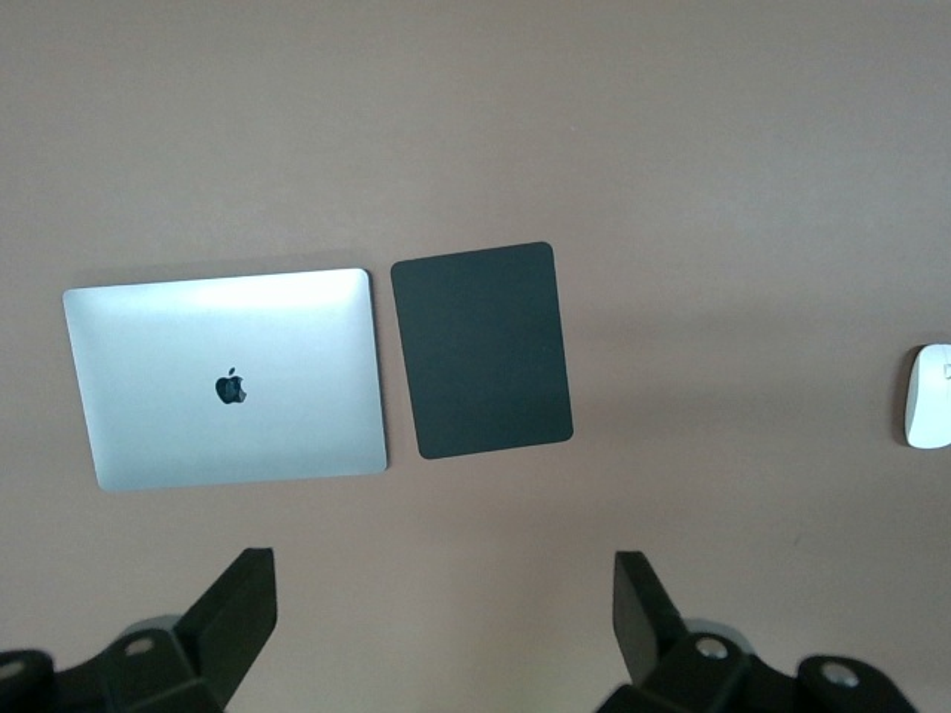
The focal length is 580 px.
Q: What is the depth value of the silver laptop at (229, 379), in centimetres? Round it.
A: 58 centimetres
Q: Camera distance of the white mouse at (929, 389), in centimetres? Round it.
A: 59 centimetres
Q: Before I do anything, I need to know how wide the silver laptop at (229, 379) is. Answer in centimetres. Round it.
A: 21 centimetres
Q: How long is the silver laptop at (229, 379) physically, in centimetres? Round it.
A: 30 centimetres
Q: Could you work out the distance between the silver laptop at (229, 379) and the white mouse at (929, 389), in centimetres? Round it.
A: 72 centimetres
